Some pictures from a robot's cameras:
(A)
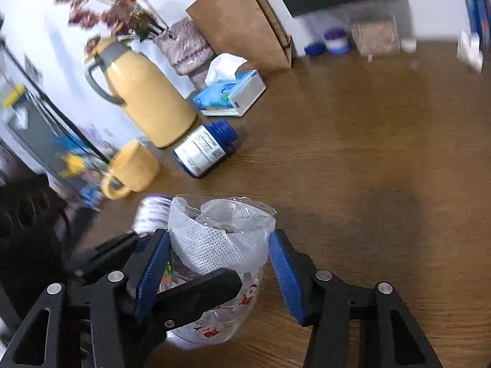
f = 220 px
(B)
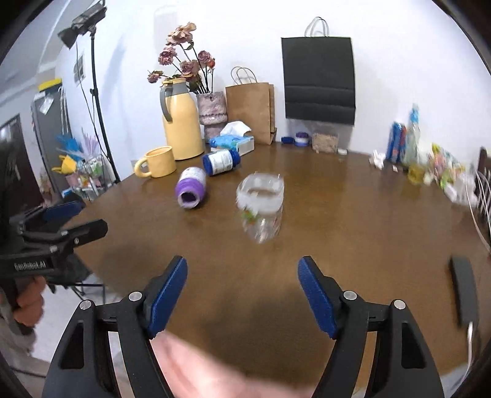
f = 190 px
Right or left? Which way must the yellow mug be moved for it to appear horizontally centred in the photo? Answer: right
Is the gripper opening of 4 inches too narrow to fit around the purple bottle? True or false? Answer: false
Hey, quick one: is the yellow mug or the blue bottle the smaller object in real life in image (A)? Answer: the blue bottle
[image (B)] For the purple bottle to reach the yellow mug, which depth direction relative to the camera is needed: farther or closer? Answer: farther
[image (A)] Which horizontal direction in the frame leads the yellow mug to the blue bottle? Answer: right
